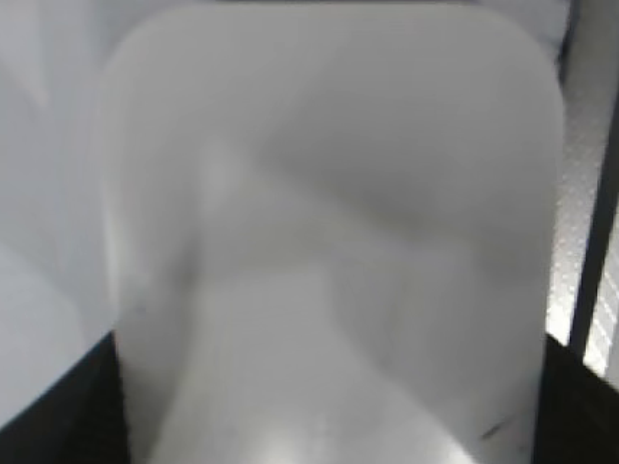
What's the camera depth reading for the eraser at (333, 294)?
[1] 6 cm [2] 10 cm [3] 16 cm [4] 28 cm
[2]
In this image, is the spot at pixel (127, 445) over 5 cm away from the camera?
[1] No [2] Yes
[2]
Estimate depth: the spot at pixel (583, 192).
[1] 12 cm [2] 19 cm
[1]
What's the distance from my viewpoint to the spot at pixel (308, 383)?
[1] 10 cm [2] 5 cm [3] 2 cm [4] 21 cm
[1]
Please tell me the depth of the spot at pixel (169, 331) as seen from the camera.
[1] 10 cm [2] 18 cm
[1]
